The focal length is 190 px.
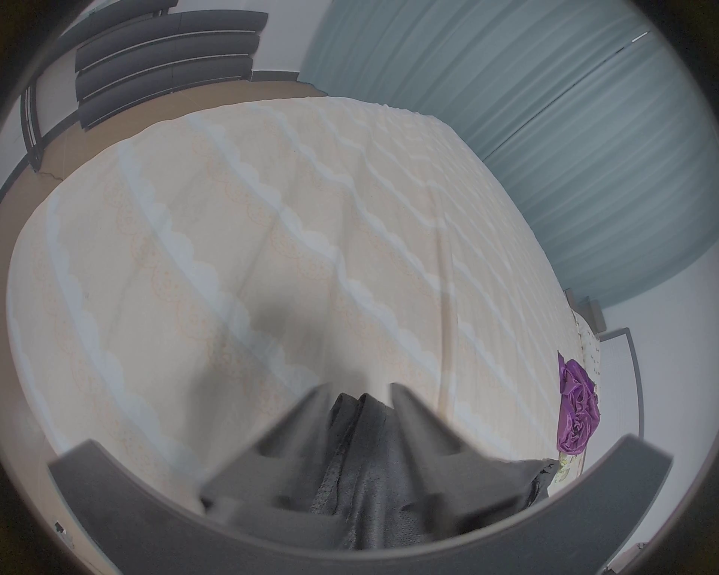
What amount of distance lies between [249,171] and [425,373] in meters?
0.21

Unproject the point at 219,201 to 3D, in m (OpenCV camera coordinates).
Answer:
(-0.092, -0.057, 0.107)

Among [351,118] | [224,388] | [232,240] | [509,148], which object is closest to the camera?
[224,388]

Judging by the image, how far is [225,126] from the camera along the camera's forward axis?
0.13m

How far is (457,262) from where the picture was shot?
0.741ft

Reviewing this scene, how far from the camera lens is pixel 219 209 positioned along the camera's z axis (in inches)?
4.14

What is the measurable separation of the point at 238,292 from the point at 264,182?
0.09 metres

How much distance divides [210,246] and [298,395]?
0.10 metres

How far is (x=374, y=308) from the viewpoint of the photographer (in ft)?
0.46

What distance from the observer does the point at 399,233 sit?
188 millimetres

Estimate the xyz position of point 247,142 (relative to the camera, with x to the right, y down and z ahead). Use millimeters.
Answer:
(-98, -129, 133)

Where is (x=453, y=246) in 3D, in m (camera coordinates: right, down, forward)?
(0.124, -0.054, 0.236)

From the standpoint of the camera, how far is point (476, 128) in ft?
2.92

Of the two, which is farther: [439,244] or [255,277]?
[439,244]

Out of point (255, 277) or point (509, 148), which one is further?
point (509, 148)

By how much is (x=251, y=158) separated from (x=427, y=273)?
189mm

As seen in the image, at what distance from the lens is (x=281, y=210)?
0.13m

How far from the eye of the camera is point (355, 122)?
24.0 centimetres

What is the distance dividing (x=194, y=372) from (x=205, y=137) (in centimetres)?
18.3

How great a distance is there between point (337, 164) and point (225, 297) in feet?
0.54

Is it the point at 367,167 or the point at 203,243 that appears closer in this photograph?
the point at 203,243

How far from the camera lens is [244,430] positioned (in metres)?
0.07

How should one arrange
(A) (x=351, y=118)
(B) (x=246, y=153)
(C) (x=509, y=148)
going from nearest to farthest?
(B) (x=246, y=153)
(A) (x=351, y=118)
(C) (x=509, y=148)
